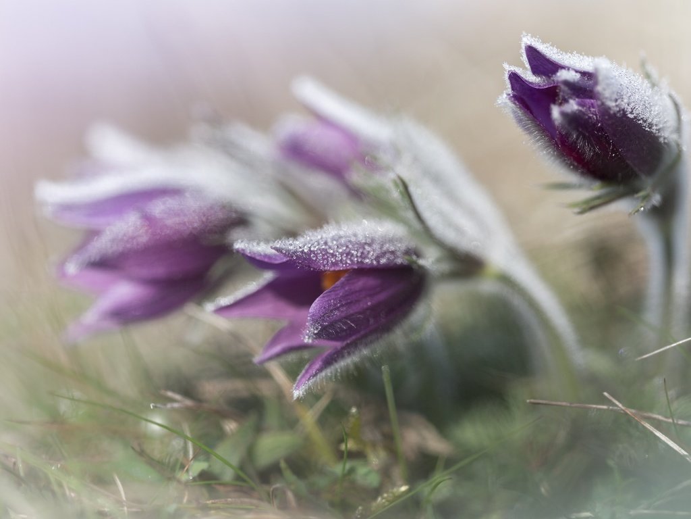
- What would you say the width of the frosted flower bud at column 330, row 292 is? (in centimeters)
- 2.4 cm.
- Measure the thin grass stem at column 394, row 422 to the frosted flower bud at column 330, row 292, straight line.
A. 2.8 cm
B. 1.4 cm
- A. 2.8 cm
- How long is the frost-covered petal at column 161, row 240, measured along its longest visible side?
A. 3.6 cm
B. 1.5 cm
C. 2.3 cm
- A. 3.6 cm
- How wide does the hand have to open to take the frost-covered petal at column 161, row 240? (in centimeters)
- 1.6 cm.
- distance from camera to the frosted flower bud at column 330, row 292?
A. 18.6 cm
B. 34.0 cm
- A. 18.6 cm
